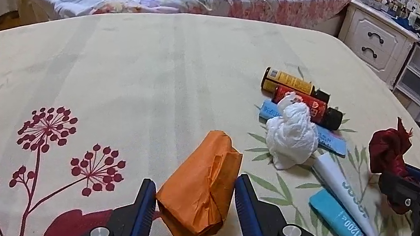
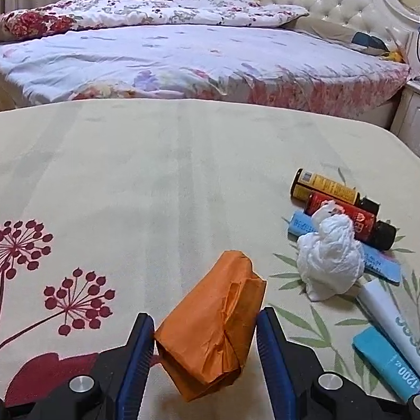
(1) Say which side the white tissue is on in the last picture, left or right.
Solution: right
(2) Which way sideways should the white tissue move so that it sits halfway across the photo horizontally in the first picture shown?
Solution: left
